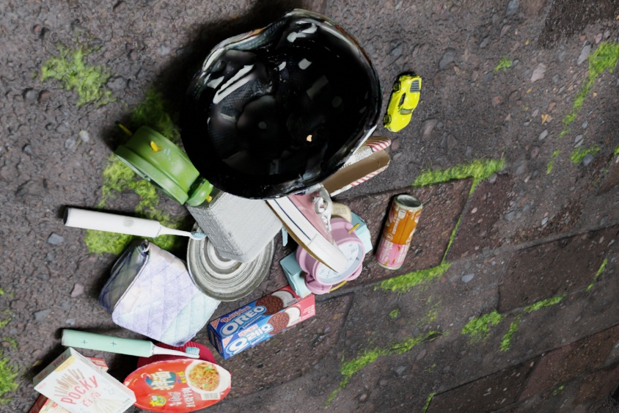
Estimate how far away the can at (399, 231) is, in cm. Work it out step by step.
Opposite edges: (410, 195), (387, 269)
Actual span parallel to the image plane ≈ 15.4 cm
Span in the image = √((410 - 387)² + (269 - 195)²) = 77 px
Focal length ≈ 670 px
Distance = focal length · actual span / span in the image = 670 · 15.4 / 77 = 134.0 cm
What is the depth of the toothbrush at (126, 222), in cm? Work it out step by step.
Opposite edges: (66, 216), (204, 237)
Actual span parallel to the image plane ≈ 20.7 cm
Span in the image = √((204 - 66)² + (237 - 216)²) = 140 px
Distance = focal length · actual span / span in the image = 670 · 20.7 / 140 = 99.1 cm
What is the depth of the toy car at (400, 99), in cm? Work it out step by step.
Opposite edges: (411, 73), (394, 132)
Actual span parallel to the image plane ≈ 10.5 cm
Span in the image = √((411 - 394)² + (132 - 73)²) = 61 px
Distance = focal length · actual span / span in the image = 670 · 10.5 / 61 = 115.3 cm
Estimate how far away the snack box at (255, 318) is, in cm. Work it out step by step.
Opposite edges: (211, 343), (313, 294)
Actual span parallel to the image plane ≈ 21.4 cm
Span in the image = √((313 - 211)² + (343 - 294)²) = 113 px
Distance = focal length · actual span / span in the image = 670 · 21.4 / 113 = 126.9 cm
